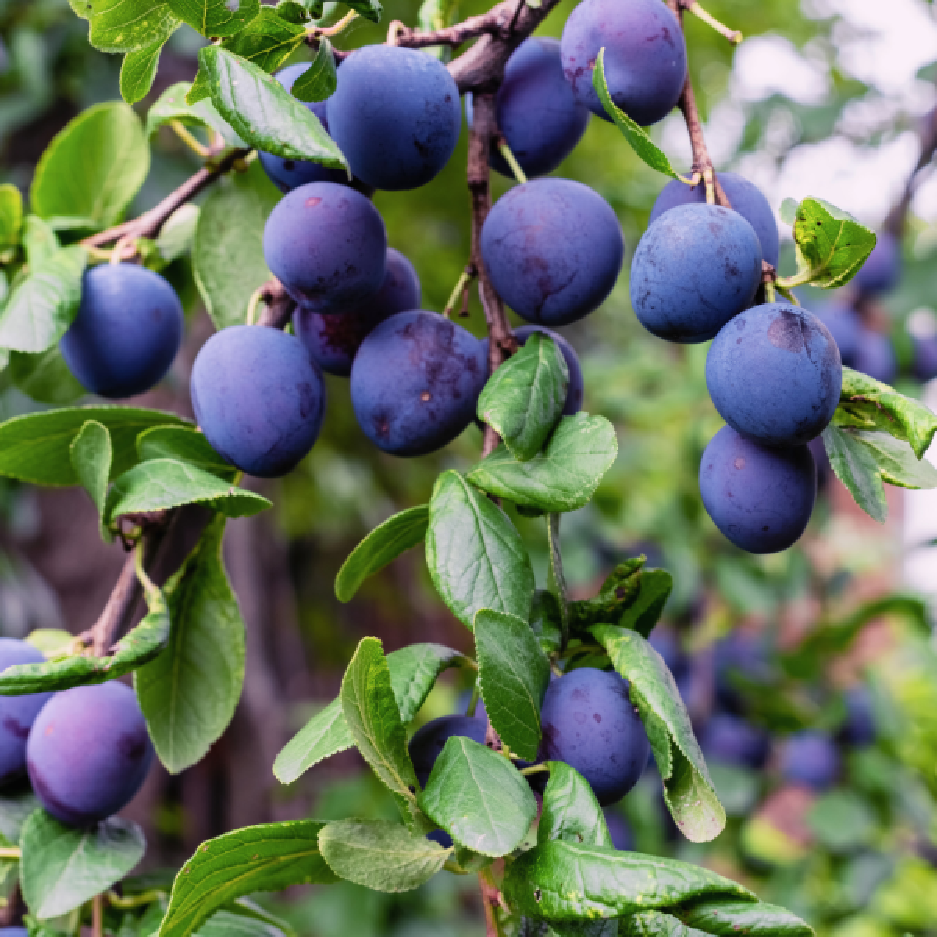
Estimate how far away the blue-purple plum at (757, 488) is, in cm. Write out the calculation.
Endpoints: (752, 441), (752, 553)
Actual size ≈ 2.4 cm
Size in the image = 553 - 441 = 112 px
Focal length ≈ 2910 px
Depth = focal length × actual size / size in the image = 2910 × 2.4 / 112 = 62.4 cm
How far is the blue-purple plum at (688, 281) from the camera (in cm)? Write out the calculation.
Endpoints: (696, 202), (696, 342)
Actual size ≈ 3.0 cm
Size in the image = 342 - 202 = 140 px
Depth = focal length × actual size / size in the image = 2910 × 3.0 / 140 = 62.4 cm
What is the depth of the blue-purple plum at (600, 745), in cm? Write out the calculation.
Endpoints: (602, 670), (602, 806)
Actual size ≈ 2.9 cm
Size in the image = 806 - 670 = 136 px
Depth = focal length × actual size / size in the image = 2910 × 2.9 / 136 = 62.1 cm
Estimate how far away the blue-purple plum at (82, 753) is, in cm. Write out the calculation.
Endpoints: (90, 685), (89, 825)
Actual size ≈ 3.2 cm
Size in the image = √((90 - 89)² + (825 - 685)²) = 140 px
Depth = focal length × actual size / size in the image = 2910 × 3.2 / 140 = 66.5 cm
